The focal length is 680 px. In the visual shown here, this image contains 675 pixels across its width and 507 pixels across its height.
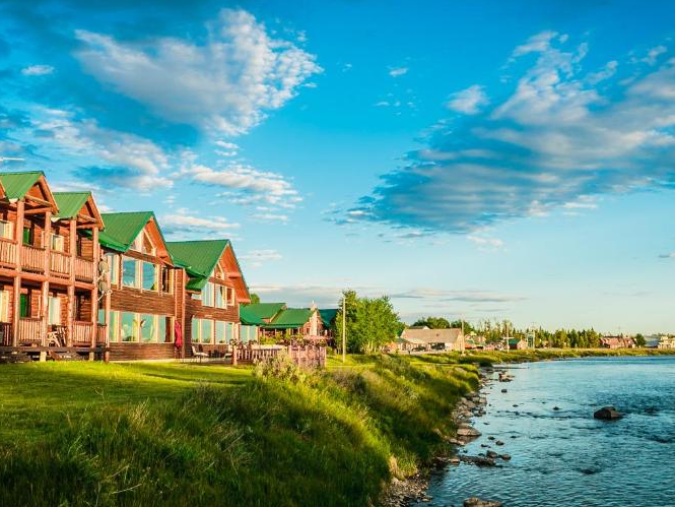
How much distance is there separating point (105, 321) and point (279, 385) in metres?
20.6

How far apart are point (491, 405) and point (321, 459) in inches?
1125

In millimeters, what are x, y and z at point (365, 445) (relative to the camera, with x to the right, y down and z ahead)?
(697, 4860, 17293)

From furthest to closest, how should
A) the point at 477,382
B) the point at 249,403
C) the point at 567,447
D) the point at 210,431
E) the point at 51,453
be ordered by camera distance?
1. the point at 477,382
2. the point at 567,447
3. the point at 249,403
4. the point at 210,431
5. the point at 51,453

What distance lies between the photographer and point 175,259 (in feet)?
152

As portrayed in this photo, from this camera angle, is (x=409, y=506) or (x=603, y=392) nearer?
(x=409, y=506)

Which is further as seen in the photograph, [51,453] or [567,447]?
[567,447]

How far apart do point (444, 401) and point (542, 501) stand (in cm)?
1872

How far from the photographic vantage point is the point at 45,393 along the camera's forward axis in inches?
670

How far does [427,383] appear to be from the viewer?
40.9 m

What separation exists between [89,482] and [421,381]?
33.9 meters

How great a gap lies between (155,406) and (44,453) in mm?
4232

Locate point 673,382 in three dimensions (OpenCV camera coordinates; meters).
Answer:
(30.76, 11.85, 64.88)

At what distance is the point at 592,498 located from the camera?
17.0 m

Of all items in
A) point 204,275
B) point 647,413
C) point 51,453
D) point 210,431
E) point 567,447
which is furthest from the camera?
point 204,275

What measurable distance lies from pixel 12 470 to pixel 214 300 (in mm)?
43839

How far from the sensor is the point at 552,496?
56.0 feet

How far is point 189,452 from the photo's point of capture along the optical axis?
10.2 metres

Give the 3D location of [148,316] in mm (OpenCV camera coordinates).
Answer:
(-11736, 3915, 41259)

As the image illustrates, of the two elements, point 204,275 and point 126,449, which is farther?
point 204,275

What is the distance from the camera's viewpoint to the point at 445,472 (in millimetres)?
19396

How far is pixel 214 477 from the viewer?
10.3 meters

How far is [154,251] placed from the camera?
139 ft
